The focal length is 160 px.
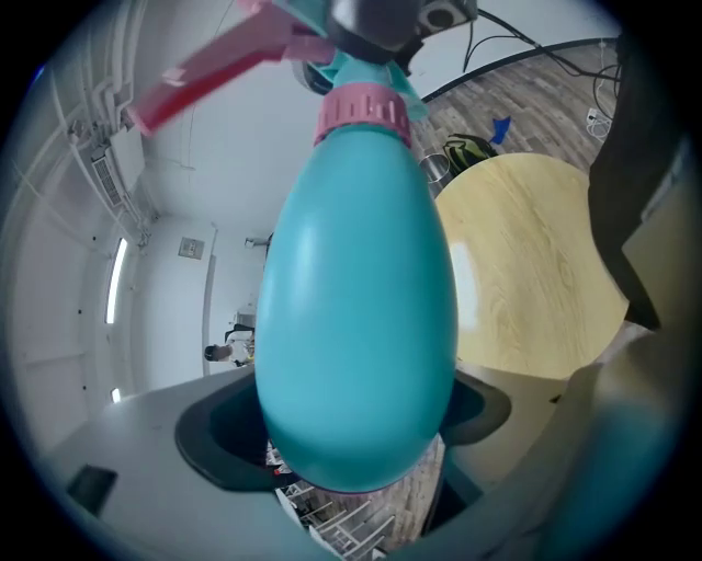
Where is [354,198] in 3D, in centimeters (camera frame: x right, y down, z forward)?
(0.4, -5.1, 10.3)

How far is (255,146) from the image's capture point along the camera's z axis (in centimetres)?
187.0

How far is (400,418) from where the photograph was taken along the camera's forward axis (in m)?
0.107

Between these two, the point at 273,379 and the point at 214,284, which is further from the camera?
the point at 214,284

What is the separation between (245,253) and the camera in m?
4.259

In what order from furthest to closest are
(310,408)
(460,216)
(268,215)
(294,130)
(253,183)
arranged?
(268,215), (253,183), (294,130), (460,216), (310,408)

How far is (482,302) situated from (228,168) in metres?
3.513

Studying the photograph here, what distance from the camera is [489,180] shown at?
353 mm

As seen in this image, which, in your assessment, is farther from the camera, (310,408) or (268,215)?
(268,215)

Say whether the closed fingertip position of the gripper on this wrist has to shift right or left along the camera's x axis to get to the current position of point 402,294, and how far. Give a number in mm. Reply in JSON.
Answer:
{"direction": "right", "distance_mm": 28}

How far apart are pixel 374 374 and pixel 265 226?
15.228 ft

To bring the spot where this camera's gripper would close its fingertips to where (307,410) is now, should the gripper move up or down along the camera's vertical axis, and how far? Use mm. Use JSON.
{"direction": "down", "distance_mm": 53}

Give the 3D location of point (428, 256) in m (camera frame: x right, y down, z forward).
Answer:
(0.057, -0.014, 0.113)

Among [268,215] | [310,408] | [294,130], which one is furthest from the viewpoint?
[268,215]

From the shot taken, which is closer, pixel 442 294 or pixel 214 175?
pixel 442 294

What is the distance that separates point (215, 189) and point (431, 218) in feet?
12.971

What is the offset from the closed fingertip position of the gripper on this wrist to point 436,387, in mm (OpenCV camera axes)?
(62, 37, 0)

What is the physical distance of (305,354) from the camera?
4.28 inches

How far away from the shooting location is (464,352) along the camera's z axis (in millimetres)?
366

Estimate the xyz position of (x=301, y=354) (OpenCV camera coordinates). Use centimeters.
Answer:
(-3.4, 5.6, 10.9)

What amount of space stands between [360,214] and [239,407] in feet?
0.654

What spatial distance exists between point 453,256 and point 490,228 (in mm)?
130

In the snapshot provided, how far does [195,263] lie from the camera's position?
10.804 ft

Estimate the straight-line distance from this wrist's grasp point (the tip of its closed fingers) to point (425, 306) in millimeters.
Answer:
56

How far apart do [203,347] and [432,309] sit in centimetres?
499.3

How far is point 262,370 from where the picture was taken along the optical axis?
114 mm

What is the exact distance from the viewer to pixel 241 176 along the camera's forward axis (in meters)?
2.368
